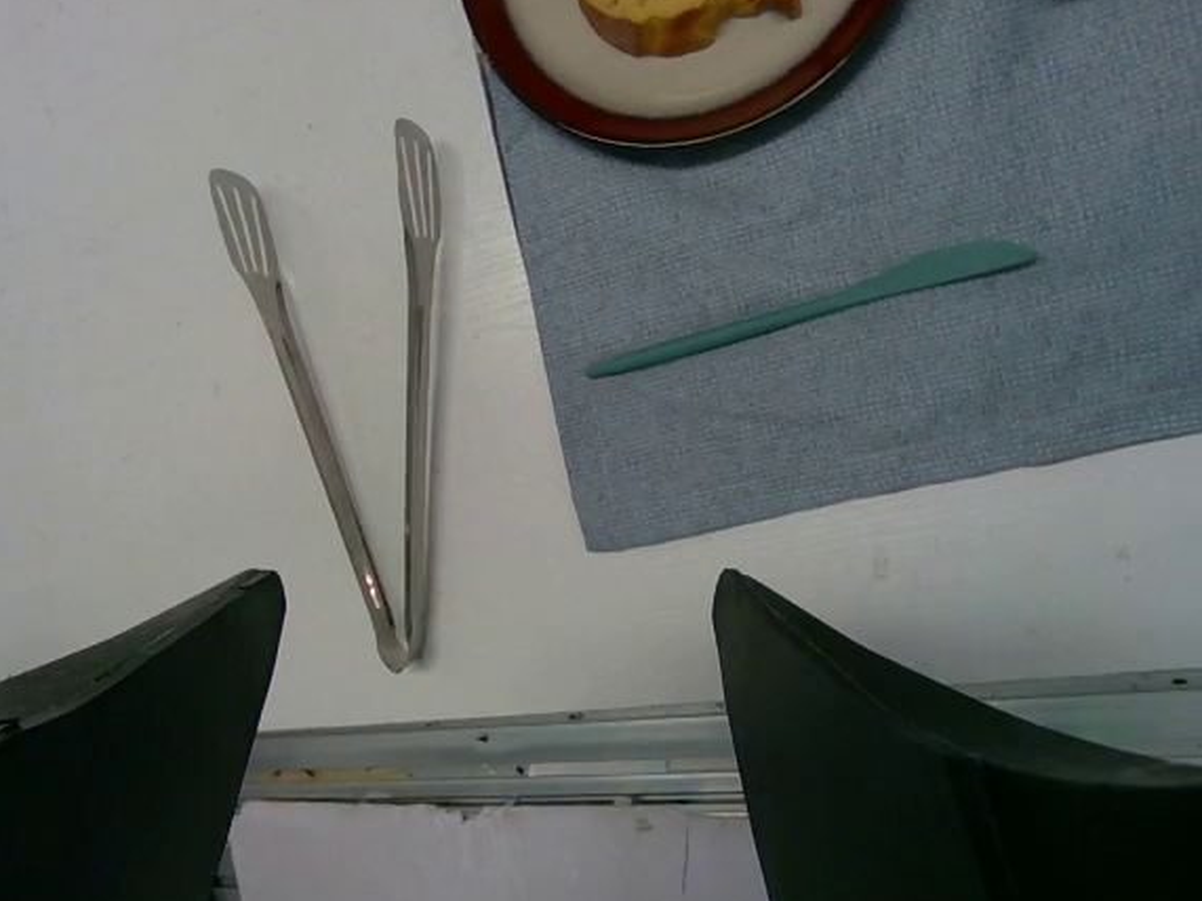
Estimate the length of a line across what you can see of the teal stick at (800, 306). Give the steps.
Real size ≈ 18.0 cm
Opposite edges: (601, 360), (1024, 246)
Size in pixels = sqrt((1024 - 601)^2 + (360 - 246)^2) = 438 px
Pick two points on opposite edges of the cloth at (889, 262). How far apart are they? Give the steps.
Real size ≈ 17.6 cm
Opposite edges: (850, 66), (934, 481)
Size in pixels = sqrt((934 - 850)^2 + (481 - 66)^2) = 423 px
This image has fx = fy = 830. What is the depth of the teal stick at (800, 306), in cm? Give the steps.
Distance from the camera = focal length * real size / size in pixels = 830 * 18.0 / 438 = 34.1 cm
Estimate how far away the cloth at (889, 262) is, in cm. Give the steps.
Distance from the camera = focal length * real size / size in pixels = 830 * 17.6 / 423 = 34.5 cm
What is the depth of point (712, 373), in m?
0.375
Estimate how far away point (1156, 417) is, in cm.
32.0
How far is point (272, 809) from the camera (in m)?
0.491
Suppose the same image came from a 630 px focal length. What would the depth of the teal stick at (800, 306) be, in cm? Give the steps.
Distance from the camera = focal length * real size / size in pixels = 630 * 18.0 / 438 = 25.9 cm
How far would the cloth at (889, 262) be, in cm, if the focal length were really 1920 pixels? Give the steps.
Distance from the camera = focal length * real size / size in pixels = 1920 * 17.6 / 423 = 79.9 cm
